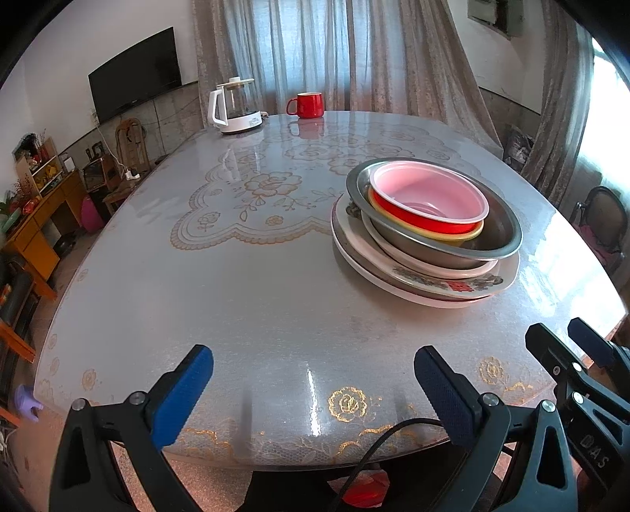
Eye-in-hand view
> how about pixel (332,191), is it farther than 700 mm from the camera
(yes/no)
No.
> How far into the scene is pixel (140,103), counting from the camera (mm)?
I'd say 1301 mm.
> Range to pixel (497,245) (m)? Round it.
Around 0.17 m.
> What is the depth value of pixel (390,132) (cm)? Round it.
Depth: 55 cm.
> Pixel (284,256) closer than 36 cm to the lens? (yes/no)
Yes.
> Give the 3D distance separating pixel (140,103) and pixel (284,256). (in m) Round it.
Somewhere around 2.36 m.
